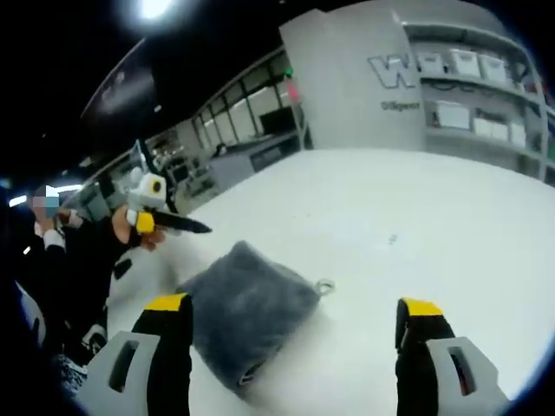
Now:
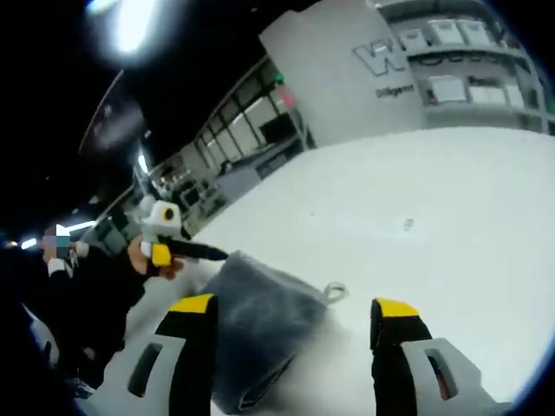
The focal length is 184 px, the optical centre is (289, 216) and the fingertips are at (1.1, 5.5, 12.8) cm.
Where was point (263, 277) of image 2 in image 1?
[266, 268]
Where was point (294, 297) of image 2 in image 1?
[294, 288]
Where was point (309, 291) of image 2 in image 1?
[307, 284]
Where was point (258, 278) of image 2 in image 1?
[263, 268]
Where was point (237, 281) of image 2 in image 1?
[242, 268]
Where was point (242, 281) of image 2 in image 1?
[246, 269]
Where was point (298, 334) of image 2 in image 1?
[297, 320]
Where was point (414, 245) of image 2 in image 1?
[400, 256]
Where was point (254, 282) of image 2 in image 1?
[258, 271]
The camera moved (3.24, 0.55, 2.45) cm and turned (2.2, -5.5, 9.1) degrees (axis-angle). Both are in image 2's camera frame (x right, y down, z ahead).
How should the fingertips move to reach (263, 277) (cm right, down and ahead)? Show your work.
Match in image 1: (266, 268)
Lens distortion: small
Without the rotation = (266, 268) rotated by (-2.2, 5.5, -9.1) degrees = (293, 277)
Disparity in x = 293 - 263 = 30 px
Pixels from centre = 293 - 289 = 4 px
Depth = (focal length * move right - pixels from centre * move ahead) / disparity = (184 * 3.24 - 4 * 2.45) / 30 = (596.16 - 9.8) / 30 = 586.36 / 30 = 19.5 cm
Right of the camera ≈ -3.0 cm
Down from the camera ≈ 6.9 cm
Offset = (right, down, depth) - fingertips = (-3.0, 6.9, 19.5) - (1.1, 5.5, 12.8) = (-4.1, 1.4, 6.7) cm
Would closing now pinch that exact spot? no
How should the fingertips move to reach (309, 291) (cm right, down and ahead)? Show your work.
Match in image 1: (307, 284)
Lens distortion: small
Without the rotation = (307, 284) rotated by (-2.2, 5.5, -9.1) degrees = (337, 288)
Disparity in x = 337 - 309 = 28 px
Pixels from centre = 337 - 289 = 48 px
Depth = (focal length * move right - pixels from centre * move ahead) / disparity = (184 * 3.24 - 48 * 2.45) / 28 = (596.16 - 117.6) / 28 = 478.56 / 28 = 17.1 cm
Right of the camera ≈ 1.9 cm
Down from the camera ≈ 7.6 cm
Offset = (right, down, depth) - fingertips = (1.9, 7.6, 17.1) - (1.1, 5.5, 12.8) = (0.8, 2.1, 4.3) cm
Would closing now pinch that exact spot? no
